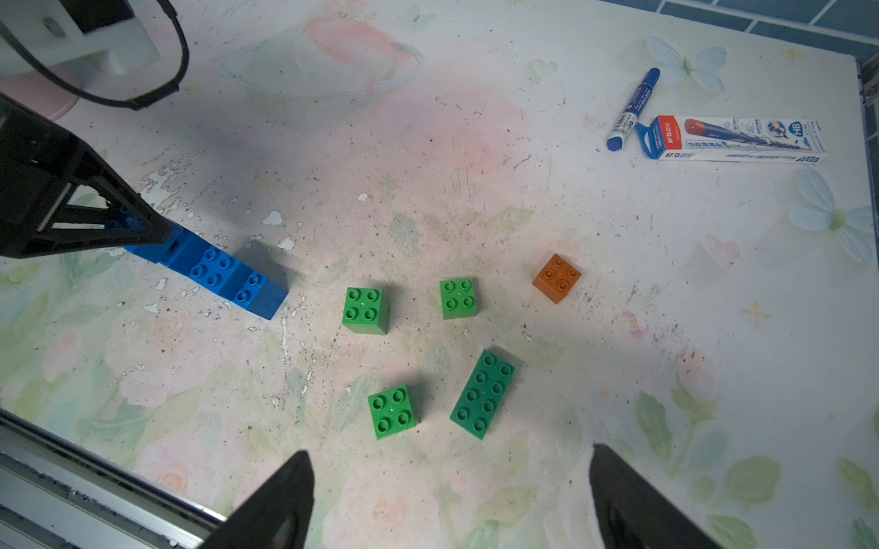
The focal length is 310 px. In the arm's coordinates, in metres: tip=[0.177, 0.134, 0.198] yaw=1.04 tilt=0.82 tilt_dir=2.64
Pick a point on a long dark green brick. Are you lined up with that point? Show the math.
Long dark green brick: at (483, 394)
Where the gripper would land if lowered vertically: (452, 424)
Error right in the image ≈ 0.027 m
Error up in the image ≈ 0.024 m
Image right, in the arm's axes = (cos(yaw), sin(yaw)) = (cos(1.04), sin(1.04)) = (0.506, 0.862)
Image up, in the arm's axes = (-sin(yaw), cos(yaw)) = (-0.862, 0.506)
Move = error right × image right + error up × image up = 0.027 × (0.506, 0.862) + 0.024 × (-0.862, 0.506) = (-0.007, 0.035) m
New position = tip + move = (0.177, 0.134) + (-0.007, 0.035) = (0.170, 0.169) m
Distance to move = √((-0.007)² + 0.035²) = 0.036 m
Lined up (within 0.02 m)? 0.036 ≥ 0.02, so no
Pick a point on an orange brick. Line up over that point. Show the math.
Orange brick: at (556, 278)
Where the gripper would land if lowered vertically: (452, 424)
Error right in the image ≈ 0.100 m
Error up in the image ≈ 0.120 m
Image right, in the arm's axes = (cos(yaw), sin(yaw)) = (cos(1.04), sin(1.04)) = (0.506, 0.862)
Image up, in the arm's axes = (-sin(yaw), cos(yaw)) = (-0.862, 0.506)
Move = error right × image right + error up × image up = 0.100 × (0.506, 0.862) + 0.120 × (-0.862, 0.506) = (-0.053, 0.147) m
New position = tip + move = (0.177, 0.134) + (-0.053, 0.147) = (0.124, 0.281) m
Distance to move = √((-0.053)² + 0.147²) = 0.156 m
Lined up already (within 0.02 m)? 0.156 ≥ 0.02, so no
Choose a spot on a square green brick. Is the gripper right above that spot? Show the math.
Square green brick: at (393, 411)
Where the gripper would land if lowered vertically: (452, 424)
Error right in the image ≈ -0.047 m
Error up in the image ≈ 0.011 m
Image right, in the arm's axes = (cos(yaw), sin(yaw)) = (cos(1.04), sin(1.04)) = (0.506, 0.862)
Image up, in the arm's axes = (-sin(yaw), cos(yaw)) = (-0.862, 0.506)
Move = error right × image right + error up × image up = -0.047 × (0.506, 0.862) + 0.011 × (-0.862, 0.506) = (-0.033, -0.035) m
New position = tip + move = (0.177, 0.134) + (-0.033, -0.035) = (0.144, 0.099) m
Distance to move = √((-0.033)² + (-0.035)²) = 0.048 m
Lined up (within 0.02 m)? 0.048 ≥ 0.02, so no
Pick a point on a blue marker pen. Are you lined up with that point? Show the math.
Blue marker pen: at (632, 109)
Where the gripper would land if lowered vertically: (452, 424)
Error right in the image ≈ 0.208 m
Error up in the image ≈ 0.312 m
Image right, in the arm's axes = (cos(yaw), sin(yaw)) = (cos(1.04), sin(1.04)) = (0.506, 0.862)
Image up, in the arm's axes = (-sin(yaw), cos(yaw)) = (-0.862, 0.506)
Move = error right × image right + error up × image up = 0.208 × (0.506, 0.862) + 0.312 × (-0.862, 0.506) = (-0.164, 0.337) m
New position = tip + move = (0.177, 0.134) + (-0.164, 0.337) = (0.013, 0.471) m
Distance to move = √((-0.164)² + 0.337²) = 0.375 m
Lined up (within 0.02 m)? 0.375 ≥ 0.02, so no
